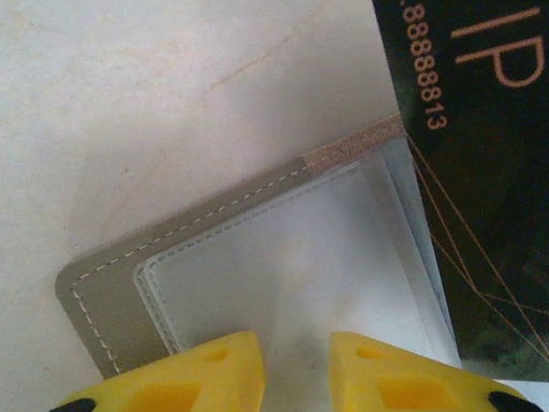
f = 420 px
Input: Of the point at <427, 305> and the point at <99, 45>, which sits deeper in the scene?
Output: the point at <427, 305>
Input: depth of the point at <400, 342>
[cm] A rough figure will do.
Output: 11 centimeters
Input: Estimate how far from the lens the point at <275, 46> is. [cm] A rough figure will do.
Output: 9 centimeters
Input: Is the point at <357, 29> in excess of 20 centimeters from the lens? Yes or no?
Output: no
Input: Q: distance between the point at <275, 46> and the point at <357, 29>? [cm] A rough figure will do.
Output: 2 centimeters
